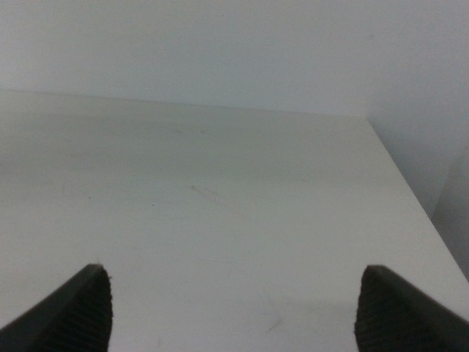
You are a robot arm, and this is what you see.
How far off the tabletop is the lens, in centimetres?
24.6 cm.
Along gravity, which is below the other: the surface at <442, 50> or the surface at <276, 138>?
The surface at <276, 138>.
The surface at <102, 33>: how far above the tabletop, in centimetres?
9.4 cm.
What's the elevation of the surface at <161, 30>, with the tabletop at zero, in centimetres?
10.3 cm.
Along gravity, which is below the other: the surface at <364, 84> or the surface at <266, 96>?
The surface at <266, 96>.
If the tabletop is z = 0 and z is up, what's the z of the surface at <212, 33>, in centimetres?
10.5 cm.
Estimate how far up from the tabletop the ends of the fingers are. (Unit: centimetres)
15.9 cm.
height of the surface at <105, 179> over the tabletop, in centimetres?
0.0 cm.
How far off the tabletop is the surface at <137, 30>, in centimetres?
10.1 cm.
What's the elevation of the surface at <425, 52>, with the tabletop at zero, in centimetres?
10.1 cm.
